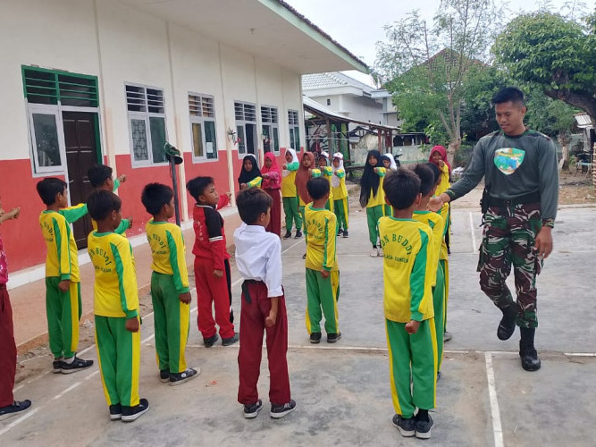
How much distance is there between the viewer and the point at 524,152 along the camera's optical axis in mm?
3797

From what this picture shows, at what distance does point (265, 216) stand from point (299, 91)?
15843 mm

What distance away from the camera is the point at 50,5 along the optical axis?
7432 millimetres

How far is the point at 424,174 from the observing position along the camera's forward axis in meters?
3.74

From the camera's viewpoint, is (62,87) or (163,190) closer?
(163,190)

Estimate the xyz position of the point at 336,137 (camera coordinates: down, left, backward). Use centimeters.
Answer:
(-404, -180, -2598)

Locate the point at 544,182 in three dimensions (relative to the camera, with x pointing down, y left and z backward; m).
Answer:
(-0.27, -1.65, -3.72)

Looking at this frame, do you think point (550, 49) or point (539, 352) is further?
point (550, 49)

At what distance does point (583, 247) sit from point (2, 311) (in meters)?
7.46

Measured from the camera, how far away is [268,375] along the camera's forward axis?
4007 millimetres

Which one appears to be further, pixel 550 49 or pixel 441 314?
pixel 550 49

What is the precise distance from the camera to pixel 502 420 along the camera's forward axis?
314cm

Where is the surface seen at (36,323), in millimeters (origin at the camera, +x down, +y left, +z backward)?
(951, 2500, -5287)

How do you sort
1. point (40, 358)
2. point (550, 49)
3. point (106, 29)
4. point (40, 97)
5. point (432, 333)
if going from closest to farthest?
1. point (432, 333)
2. point (40, 358)
3. point (40, 97)
4. point (106, 29)
5. point (550, 49)

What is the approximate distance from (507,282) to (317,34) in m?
8.46

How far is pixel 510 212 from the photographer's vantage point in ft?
12.7

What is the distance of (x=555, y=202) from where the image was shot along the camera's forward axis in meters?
3.69

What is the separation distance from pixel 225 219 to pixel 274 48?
479 cm

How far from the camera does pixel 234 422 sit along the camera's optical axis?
3.32 metres

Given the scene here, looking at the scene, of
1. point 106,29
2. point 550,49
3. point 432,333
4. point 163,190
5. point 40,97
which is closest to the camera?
point 432,333

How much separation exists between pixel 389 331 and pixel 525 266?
1330 mm

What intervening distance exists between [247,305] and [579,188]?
1720cm

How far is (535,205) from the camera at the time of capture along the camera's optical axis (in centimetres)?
383
